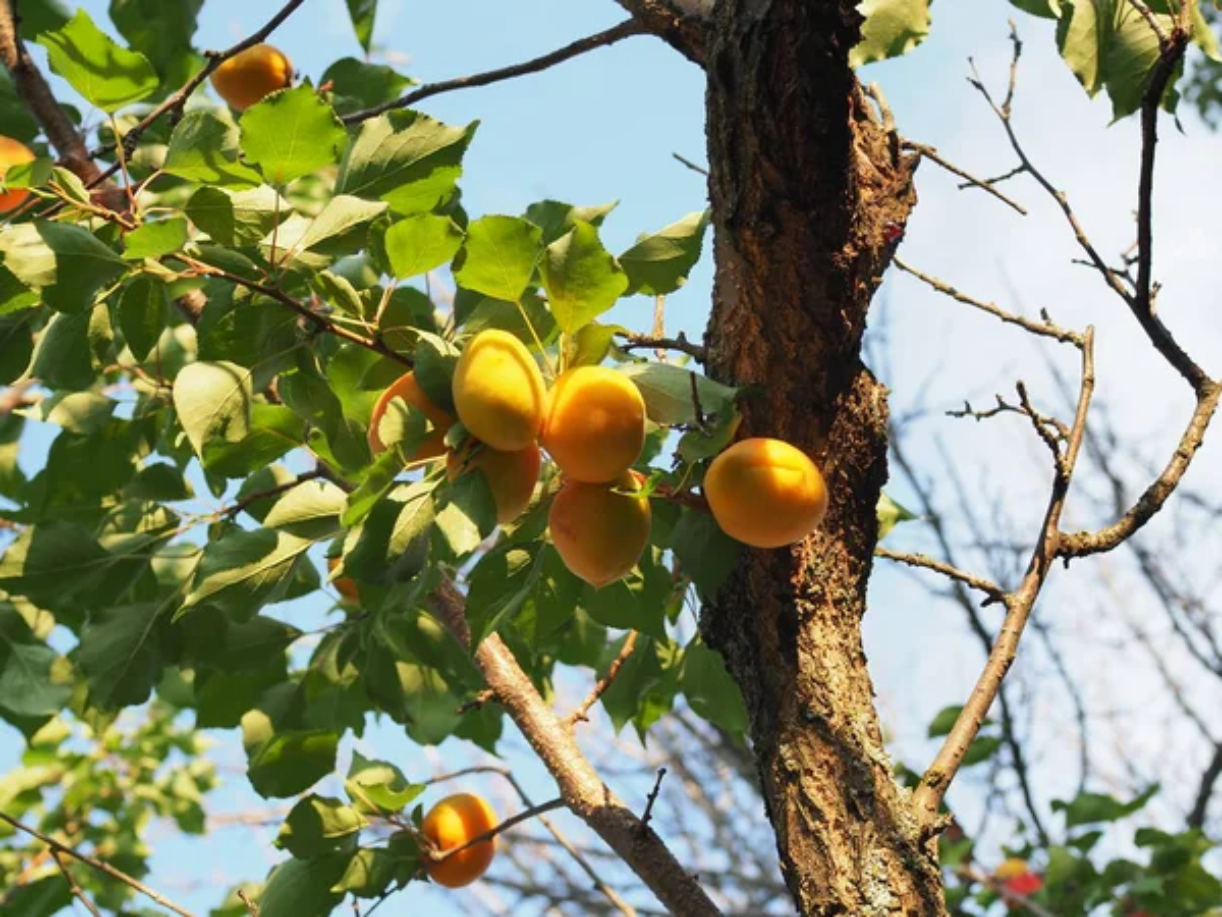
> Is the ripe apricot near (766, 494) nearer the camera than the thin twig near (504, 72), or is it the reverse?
The ripe apricot
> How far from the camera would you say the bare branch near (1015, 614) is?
787 mm
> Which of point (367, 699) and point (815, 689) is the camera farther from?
Point (367, 699)
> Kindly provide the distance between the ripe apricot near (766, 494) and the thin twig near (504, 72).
260 mm
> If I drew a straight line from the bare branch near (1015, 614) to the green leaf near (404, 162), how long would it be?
298 mm
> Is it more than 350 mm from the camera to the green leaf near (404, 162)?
Yes
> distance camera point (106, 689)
891 mm
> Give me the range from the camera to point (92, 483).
1010 mm
